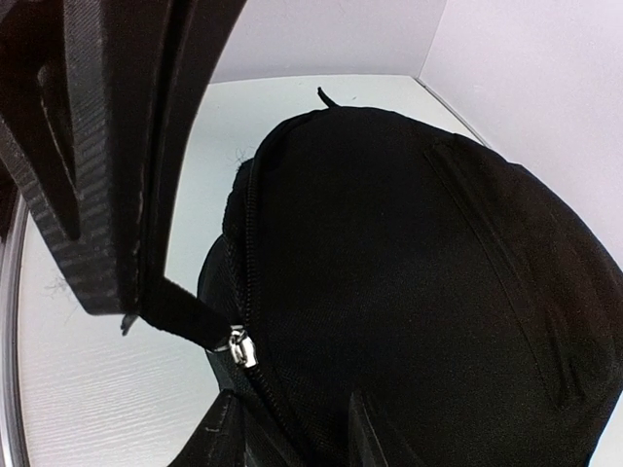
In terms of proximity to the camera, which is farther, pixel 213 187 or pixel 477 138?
pixel 477 138

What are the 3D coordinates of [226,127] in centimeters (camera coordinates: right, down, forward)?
(-10.9, -14.8, 44.4)

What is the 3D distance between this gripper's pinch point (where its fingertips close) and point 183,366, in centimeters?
19.4

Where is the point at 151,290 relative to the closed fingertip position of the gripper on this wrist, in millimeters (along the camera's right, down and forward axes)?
(-30, -41, -37)

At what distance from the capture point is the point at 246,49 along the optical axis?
0.51 metres

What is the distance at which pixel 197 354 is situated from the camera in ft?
0.84

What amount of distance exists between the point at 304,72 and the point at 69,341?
576 mm

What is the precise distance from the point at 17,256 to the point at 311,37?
566mm

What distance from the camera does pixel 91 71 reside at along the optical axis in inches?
1.44

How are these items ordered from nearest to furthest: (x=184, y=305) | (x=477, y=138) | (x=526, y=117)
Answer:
1. (x=184, y=305)
2. (x=526, y=117)
3. (x=477, y=138)

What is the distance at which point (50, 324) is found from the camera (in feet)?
0.80

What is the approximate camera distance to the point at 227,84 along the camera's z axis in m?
0.52

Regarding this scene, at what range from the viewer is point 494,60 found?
1.642 ft

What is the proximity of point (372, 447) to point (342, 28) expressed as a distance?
0.65m

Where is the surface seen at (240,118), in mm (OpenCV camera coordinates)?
(-92, -169, 462)

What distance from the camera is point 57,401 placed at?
205mm

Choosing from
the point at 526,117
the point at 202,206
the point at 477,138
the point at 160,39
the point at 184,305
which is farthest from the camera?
the point at 477,138

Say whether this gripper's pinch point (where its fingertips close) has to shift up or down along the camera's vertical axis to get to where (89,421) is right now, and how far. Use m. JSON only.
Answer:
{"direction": "down", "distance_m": 0.100}

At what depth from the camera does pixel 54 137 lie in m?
0.06

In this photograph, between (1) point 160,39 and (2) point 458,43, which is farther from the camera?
(2) point 458,43

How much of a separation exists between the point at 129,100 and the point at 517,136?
63.8cm

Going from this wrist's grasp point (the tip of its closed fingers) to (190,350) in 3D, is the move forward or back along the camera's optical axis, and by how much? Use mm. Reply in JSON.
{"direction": "forward", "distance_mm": 165}

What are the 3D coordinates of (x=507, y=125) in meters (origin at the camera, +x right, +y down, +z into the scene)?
(0.373, -0.201, 0.517)

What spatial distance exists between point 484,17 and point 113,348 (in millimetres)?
760

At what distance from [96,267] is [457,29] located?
747 millimetres

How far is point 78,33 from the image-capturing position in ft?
0.11

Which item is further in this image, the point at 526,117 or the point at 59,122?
the point at 526,117
